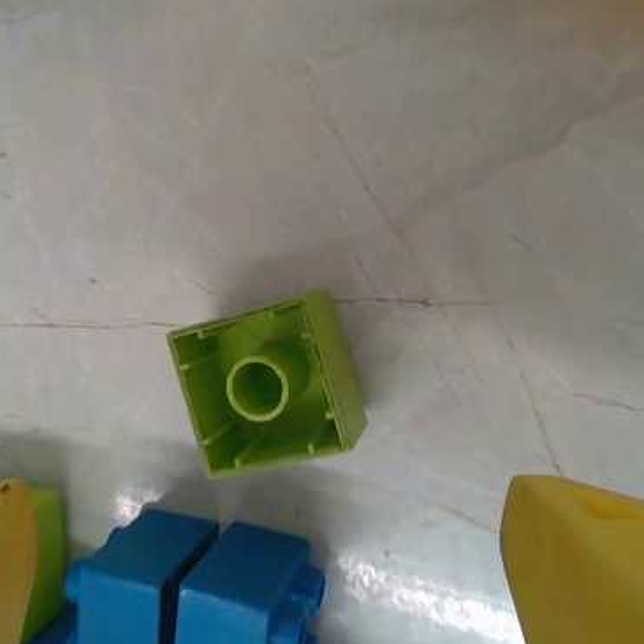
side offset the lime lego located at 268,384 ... 1 mm right
